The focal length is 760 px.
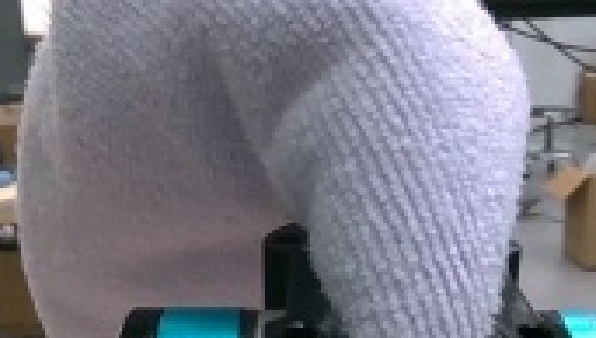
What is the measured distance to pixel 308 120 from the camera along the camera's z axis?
3.46 inches

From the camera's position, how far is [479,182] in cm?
8.4

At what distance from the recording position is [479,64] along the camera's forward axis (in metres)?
0.089

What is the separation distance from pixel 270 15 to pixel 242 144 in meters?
0.017

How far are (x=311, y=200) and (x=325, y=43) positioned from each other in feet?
0.059

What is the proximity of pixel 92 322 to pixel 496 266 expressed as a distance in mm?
79

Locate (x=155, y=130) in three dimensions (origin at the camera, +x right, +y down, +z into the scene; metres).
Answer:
(-0.019, -0.005, 0.103)

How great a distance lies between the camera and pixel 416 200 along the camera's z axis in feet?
0.271

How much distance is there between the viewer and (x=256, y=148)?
0.096 m

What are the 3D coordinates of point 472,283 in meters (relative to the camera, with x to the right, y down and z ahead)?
(0.019, 0.013, 0.081)

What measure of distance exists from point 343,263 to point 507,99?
0.090 ft

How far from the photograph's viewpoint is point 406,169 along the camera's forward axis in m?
0.083

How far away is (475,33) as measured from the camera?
9.1 cm

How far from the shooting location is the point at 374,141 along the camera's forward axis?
0.276 feet

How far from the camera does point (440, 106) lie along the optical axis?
85 millimetres

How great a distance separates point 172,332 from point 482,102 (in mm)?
44

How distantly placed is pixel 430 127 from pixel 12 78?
207.3cm

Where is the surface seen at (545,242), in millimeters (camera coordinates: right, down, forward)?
(1063, 317, 3216)
